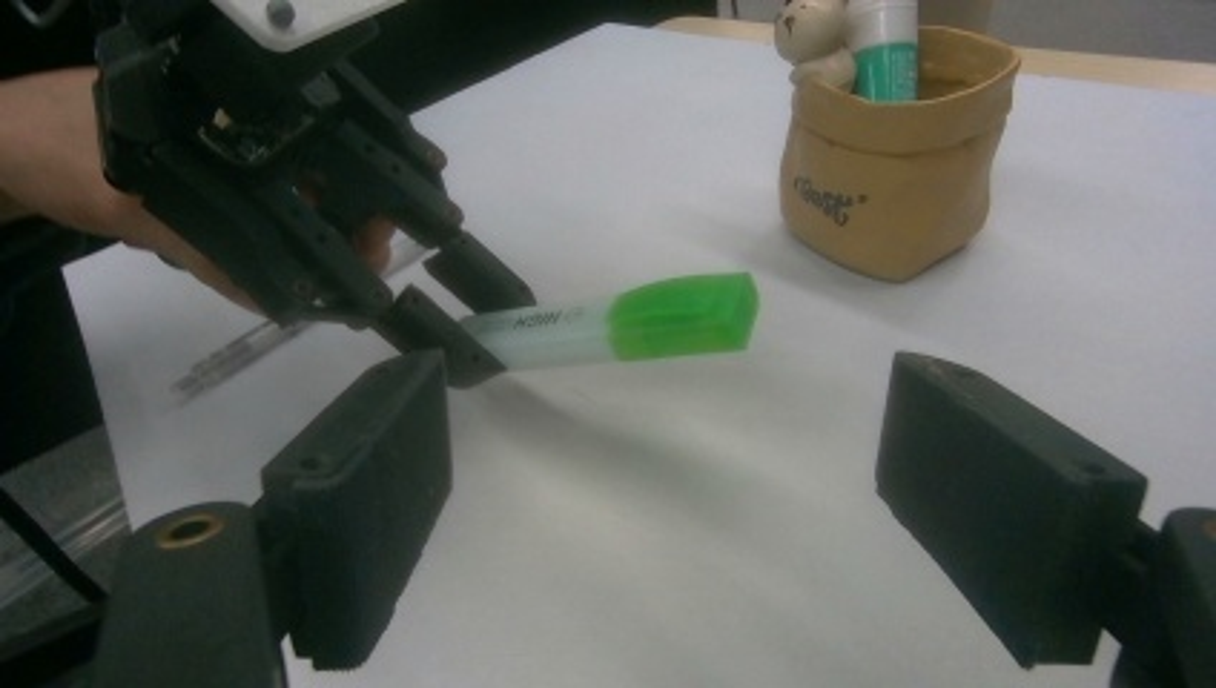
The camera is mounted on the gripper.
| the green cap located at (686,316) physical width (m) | 0.022 |
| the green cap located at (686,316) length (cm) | 4.3 |
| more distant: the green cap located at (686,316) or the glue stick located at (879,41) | glue stick |
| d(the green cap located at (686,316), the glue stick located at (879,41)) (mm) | 149 |
